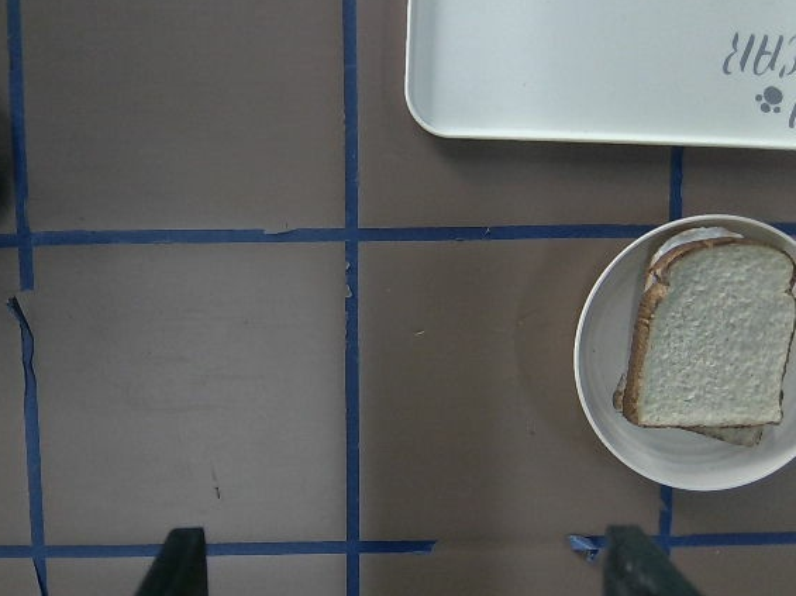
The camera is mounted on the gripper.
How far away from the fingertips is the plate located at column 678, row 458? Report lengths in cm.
40 centimetres.

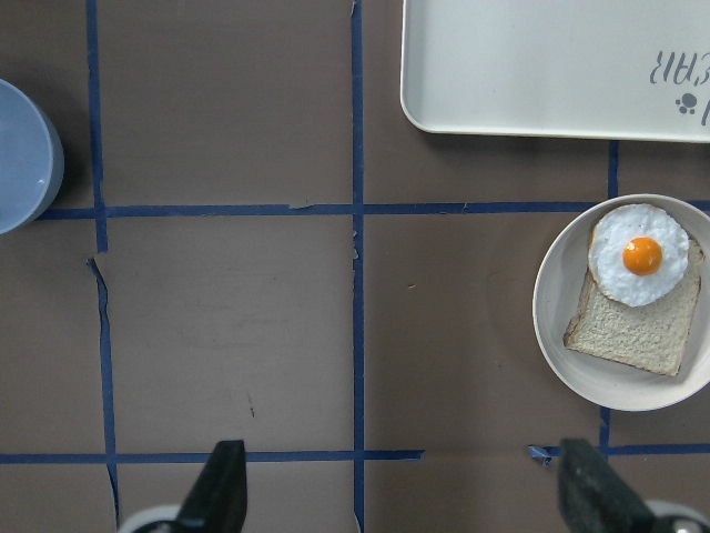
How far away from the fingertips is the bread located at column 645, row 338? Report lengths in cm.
40 centimetres.

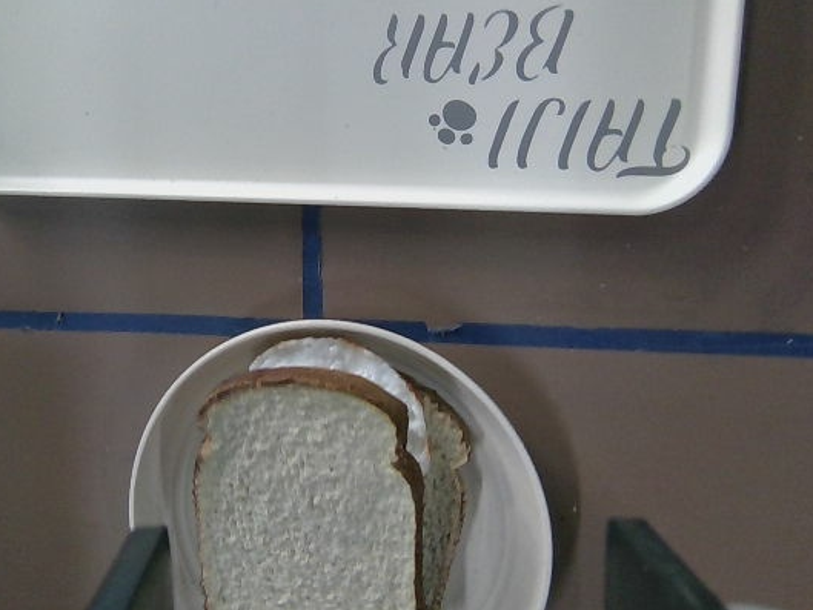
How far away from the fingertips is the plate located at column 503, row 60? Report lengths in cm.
22 centimetres.

